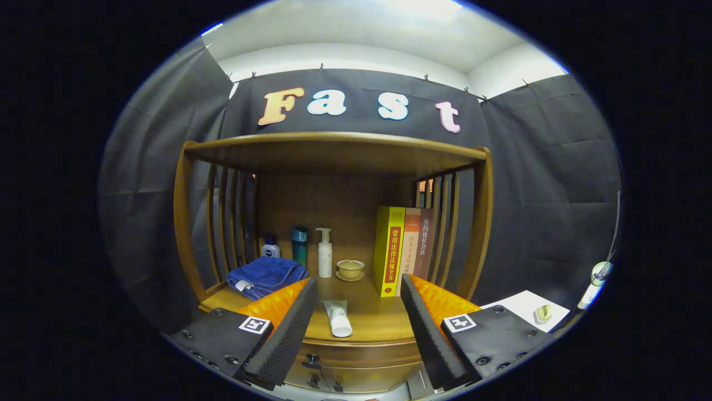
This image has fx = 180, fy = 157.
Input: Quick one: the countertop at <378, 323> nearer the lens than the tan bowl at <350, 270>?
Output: Yes
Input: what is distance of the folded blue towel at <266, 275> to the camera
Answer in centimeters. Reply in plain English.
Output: From the lens, the folded blue towel at <266, 275> is about 38 cm away.
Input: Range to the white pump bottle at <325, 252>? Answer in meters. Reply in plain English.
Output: The depth of the white pump bottle at <325, 252> is 0.55 m.
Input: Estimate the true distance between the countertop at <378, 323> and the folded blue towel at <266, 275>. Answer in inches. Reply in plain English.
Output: From the countertop at <378, 323> to the folded blue towel at <266, 275> it is 12 in.
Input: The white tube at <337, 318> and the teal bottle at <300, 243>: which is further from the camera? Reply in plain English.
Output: Measured from the camera, the farther of the white tube at <337, 318> and the teal bottle at <300, 243> is the teal bottle.
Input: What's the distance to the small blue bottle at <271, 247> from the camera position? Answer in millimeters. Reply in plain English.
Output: From the lens, the small blue bottle at <271, 247> is about 546 mm away.
